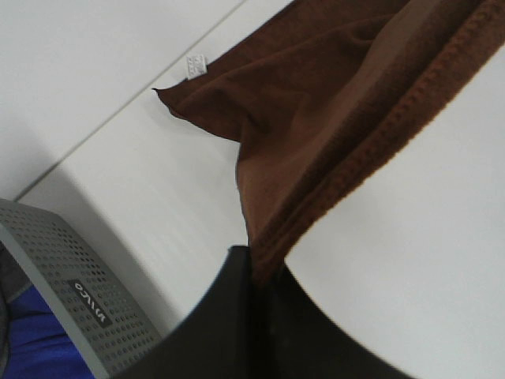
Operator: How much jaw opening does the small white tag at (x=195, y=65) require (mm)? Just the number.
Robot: 28
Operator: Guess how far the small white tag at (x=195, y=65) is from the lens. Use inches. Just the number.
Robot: 20.1
